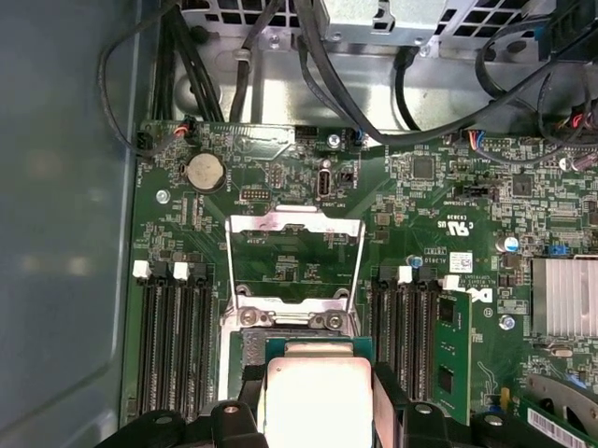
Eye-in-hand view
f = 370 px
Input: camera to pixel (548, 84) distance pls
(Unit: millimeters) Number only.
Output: 206
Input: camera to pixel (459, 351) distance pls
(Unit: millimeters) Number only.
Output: 178
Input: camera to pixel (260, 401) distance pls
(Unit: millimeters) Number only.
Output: 124
